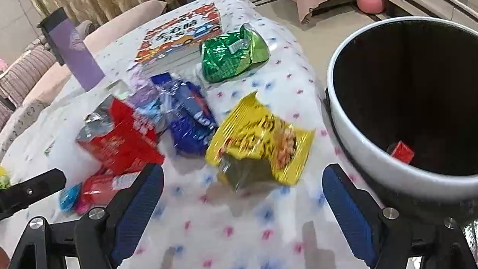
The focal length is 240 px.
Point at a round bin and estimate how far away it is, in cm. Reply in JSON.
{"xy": [426, 83], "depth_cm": 22.4}
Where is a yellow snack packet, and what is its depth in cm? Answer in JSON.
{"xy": [254, 145], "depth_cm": 13.7}
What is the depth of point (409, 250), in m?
0.048
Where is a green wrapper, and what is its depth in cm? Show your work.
Pixel: (231, 53)
Opposite edges: (202, 65), (263, 40)
Span in pixels = √((263 − 202)² + (65 − 40)²) = 66 px
Actual span ≈ 7.7 cm
Depth = focal length × actual span ÷ span in pixels = 240 × 7.7 ÷ 66 = 28.0 cm
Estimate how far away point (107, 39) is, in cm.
146.7
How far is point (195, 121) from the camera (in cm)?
20.0
